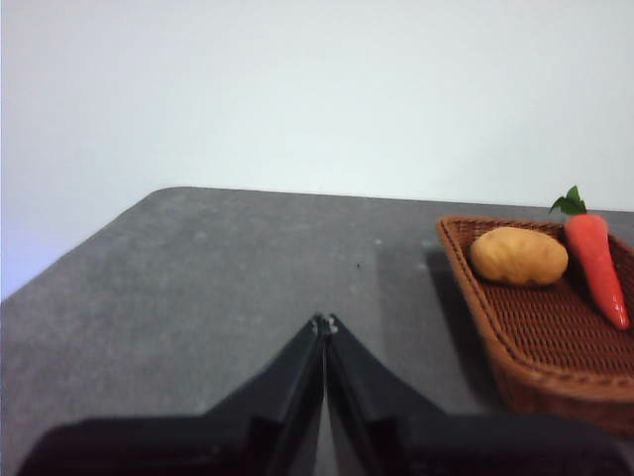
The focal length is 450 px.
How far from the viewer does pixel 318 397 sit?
0.386 ft

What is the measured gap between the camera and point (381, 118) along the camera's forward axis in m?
0.726

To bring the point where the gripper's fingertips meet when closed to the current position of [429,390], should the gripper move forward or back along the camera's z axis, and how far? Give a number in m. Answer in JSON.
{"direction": "forward", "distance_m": 0.210}

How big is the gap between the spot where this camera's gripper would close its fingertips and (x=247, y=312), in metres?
0.308

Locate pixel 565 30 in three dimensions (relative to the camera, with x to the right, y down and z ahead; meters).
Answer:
(0.358, -0.310, 0.671)

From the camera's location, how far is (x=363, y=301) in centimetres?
45.6

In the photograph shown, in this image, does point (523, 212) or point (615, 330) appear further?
point (523, 212)

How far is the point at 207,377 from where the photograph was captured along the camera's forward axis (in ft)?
1.132

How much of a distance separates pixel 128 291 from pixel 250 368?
178 mm

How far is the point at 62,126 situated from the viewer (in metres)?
0.741

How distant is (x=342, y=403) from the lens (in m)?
0.095

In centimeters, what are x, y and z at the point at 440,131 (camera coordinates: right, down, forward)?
(18.9, -17.4, 73.3)

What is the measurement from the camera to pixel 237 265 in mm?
518

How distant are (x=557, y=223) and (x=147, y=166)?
0.626m

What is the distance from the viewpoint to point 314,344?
4.31 inches

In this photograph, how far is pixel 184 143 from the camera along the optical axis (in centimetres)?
74.8

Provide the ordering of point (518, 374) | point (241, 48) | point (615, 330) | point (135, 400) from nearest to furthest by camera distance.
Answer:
point (518, 374), point (135, 400), point (615, 330), point (241, 48)

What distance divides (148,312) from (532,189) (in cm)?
64.5

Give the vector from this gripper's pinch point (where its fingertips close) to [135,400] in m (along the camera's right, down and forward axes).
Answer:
(-0.134, 0.087, 0.187)

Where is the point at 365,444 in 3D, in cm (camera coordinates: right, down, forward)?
(0.7, 3.4, 7.5)

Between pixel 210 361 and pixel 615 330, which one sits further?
pixel 615 330

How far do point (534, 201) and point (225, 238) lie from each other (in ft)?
1.745

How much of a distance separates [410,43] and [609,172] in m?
0.400

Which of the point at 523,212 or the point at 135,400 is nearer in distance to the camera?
the point at 135,400

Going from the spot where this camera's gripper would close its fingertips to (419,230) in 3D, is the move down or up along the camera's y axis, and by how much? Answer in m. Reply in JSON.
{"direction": "up", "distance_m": 0.038}

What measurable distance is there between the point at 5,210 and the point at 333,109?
602 millimetres

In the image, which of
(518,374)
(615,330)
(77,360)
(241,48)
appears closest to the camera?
(518,374)
